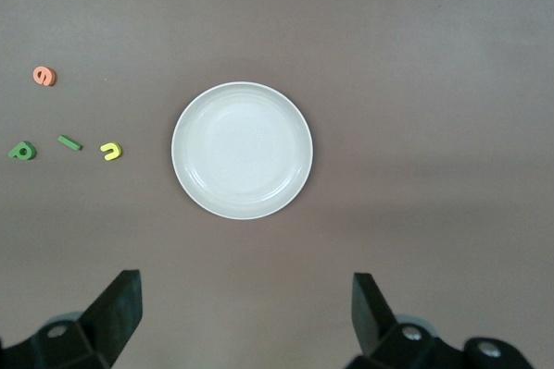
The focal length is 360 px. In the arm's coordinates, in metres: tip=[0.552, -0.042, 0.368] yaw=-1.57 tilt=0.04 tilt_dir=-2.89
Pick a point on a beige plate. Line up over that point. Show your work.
Beige plate: at (242, 150)
Spot straight below the gripper: (261, 152)
Error right in the image ≈ -0.028 m
Error up in the image ≈ 0.002 m
Image right, in the arm's axes = (cos(yaw), sin(yaw)) = (cos(-1.57), sin(-1.57)) = (0.001, -1.000)
Image up, in the arm's axes = (-sin(yaw), cos(yaw)) = (1.000, 0.001)
Move = error right × image right + error up × image up = -0.028 × (0.001, -1.000) + 0.002 × (1.000, 0.001) = (0.002, 0.028) m
Target = tip + move = (0.552, -0.042) + (0.002, 0.028) = (0.554, -0.014) m
Length of the move = √(0.002² + 0.028²) = 0.028 m
Lined up before moving (within 0.02 m)? 0.028 ≥ 0.02, so no
